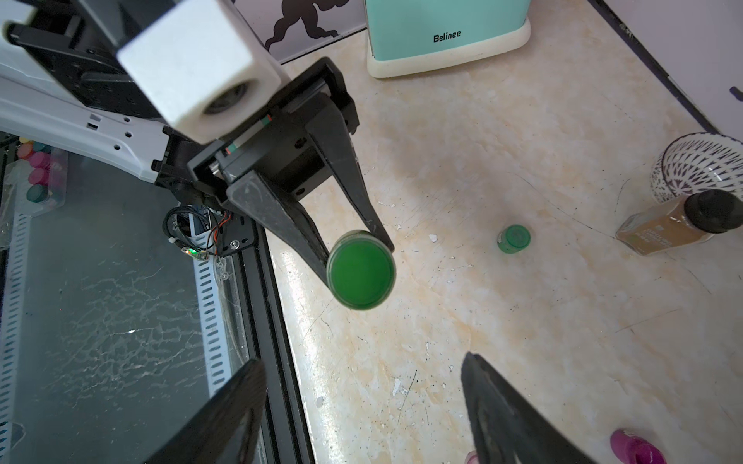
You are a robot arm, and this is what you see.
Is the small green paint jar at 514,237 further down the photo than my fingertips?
No.
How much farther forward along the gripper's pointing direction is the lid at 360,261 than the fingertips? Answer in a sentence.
Ignoring sideways offset, the lid at 360,261 is ahead of the fingertips along the approach axis by 38mm.
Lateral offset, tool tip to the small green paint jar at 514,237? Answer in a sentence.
Measured sideways from the fingers, the position of the small green paint jar at 514,237 is 208mm right.
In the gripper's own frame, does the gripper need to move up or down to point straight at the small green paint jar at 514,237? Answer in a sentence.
In gripper coordinates, the vertical direction toward the small green paint jar at 514,237 is down.
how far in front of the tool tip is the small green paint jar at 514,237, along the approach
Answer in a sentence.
Along the gripper's pointing direction, the small green paint jar at 514,237 lies ahead of the fingertips by 251mm.
